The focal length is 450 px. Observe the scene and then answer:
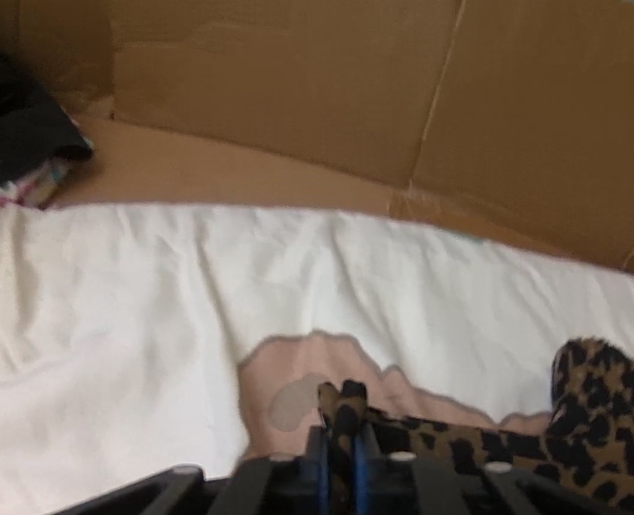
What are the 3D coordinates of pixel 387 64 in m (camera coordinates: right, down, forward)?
(0.050, -0.148, 0.311)

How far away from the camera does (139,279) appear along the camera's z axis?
0.738 ft

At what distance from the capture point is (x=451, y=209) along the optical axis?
35.5cm

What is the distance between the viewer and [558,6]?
0.771 feet

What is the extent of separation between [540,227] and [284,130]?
0.764 ft

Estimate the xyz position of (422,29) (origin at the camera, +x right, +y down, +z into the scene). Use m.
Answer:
(0.072, -0.169, 0.285)

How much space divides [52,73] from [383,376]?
43.5cm

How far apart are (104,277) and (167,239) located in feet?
0.144

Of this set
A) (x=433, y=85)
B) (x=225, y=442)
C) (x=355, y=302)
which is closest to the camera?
(x=225, y=442)

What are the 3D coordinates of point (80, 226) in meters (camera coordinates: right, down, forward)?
(-0.148, -0.024, 0.250)

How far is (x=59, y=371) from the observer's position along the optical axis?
7.07 inches

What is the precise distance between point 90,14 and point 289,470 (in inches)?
16.77

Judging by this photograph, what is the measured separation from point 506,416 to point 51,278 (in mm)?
255

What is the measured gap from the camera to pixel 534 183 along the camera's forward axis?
321mm

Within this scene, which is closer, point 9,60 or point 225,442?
point 225,442

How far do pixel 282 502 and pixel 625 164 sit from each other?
0.340 meters

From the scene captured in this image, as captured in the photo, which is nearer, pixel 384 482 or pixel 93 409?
pixel 384 482

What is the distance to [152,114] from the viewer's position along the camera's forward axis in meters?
0.399

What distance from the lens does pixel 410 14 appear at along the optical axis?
0.282m

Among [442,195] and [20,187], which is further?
[442,195]

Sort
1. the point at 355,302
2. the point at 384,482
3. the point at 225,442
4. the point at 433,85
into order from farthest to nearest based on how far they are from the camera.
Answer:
the point at 433,85, the point at 355,302, the point at 225,442, the point at 384,482

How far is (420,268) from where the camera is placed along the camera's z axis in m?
0.264

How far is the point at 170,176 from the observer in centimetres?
34.8
